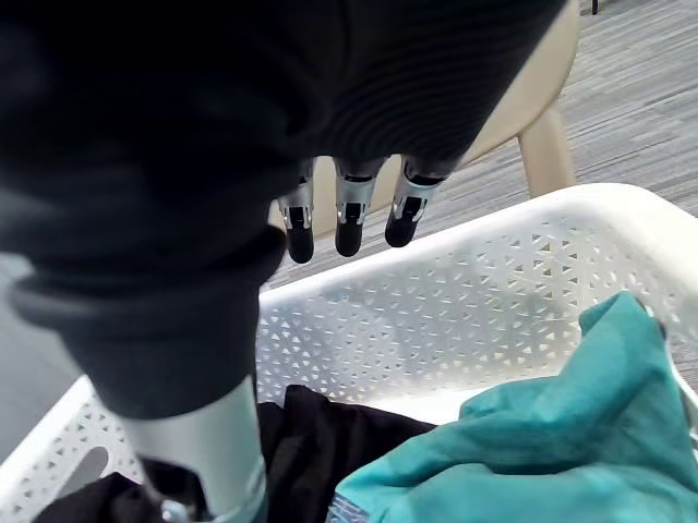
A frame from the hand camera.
The teal cloth at <545, 437> is at a depth of 5.7 inches.
Seen from the camera, the point at <296, 183> lies at a depth of 2.4 inches.
Looking through the camera, the point at <85, 455> is about 9.7 inches away.
